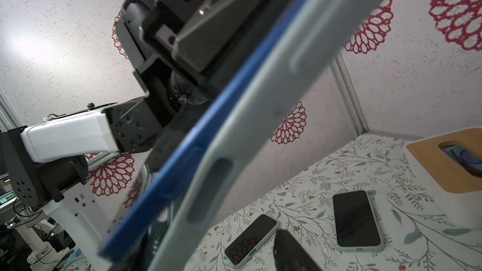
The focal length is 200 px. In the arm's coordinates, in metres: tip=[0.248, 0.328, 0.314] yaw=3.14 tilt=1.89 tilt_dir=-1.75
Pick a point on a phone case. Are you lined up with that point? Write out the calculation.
Phone case: at (371, 248)
Spot straight below the gripper: below the picture
Error right in the picture ≈ 0.162 m
Error up in the picture ≈ 0.239 m
Picture right, in the arm's axes = (cos(yaw), sin(yaw)) = (cos(3.14), sin(3.14)) = (-1.000, 0.002)
Picture up, in the arm's axes = (-sin(yaw), cos(yaw)) = (-0.002, -1.000)
Move = error right × picture right + error up × picture up = 0.162 × (-1.000, 0.002) + 0.239 × (-0.002, -1.000) = (-0.162, -0.239) m
Target = tip + move = (0.248, 0.328) + (-0.162, -0.239) = (0.086, 0.089) m
Distance to move = √((-0.162)² + (-0.239)²) = 0.289 m
Lined up (within 0.02 m)? 0.289 ≥ 0.02, so no
